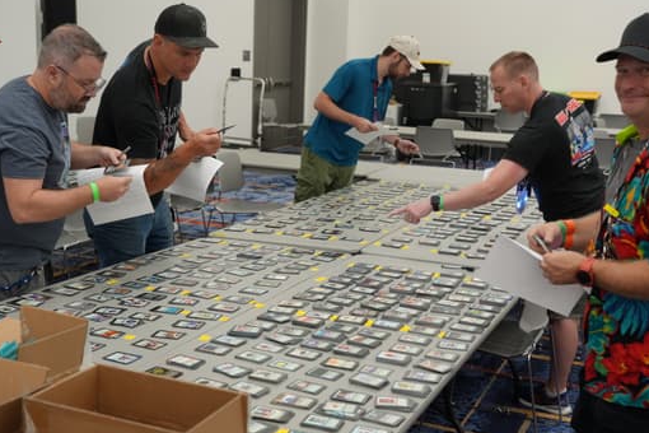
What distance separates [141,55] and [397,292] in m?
1.43

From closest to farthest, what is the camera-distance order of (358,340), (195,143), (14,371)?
1. (14,371)
2. (358,340)
3. (195,143)

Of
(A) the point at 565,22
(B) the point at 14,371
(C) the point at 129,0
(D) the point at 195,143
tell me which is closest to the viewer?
(B) the point at 14,371

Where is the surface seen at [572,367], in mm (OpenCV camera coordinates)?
(1314, 802, 4313)

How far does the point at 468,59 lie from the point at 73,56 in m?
12.0

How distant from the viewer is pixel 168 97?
3479 mm

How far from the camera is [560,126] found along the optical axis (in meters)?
3.29

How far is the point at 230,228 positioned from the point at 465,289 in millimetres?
1312

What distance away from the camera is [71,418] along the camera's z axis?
50.6 inches

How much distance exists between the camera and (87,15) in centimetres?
869

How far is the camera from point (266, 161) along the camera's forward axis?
22.7 ft

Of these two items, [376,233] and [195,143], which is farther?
[376,233]

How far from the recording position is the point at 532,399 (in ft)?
11.2

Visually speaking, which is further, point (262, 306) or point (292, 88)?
point (292, 88)

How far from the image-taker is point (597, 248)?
212 centimetres

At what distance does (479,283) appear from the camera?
10.5ft

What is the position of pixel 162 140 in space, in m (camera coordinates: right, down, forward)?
(-0.69, -0.32, 3.44)

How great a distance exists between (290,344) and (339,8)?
12315mm

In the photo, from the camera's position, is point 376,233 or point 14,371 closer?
point 14,371

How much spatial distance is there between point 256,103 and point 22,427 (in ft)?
37.9

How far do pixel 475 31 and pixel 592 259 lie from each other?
12.4 m

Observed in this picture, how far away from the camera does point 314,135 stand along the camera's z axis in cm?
519

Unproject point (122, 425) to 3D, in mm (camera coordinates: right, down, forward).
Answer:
(-315, 327, 1244)
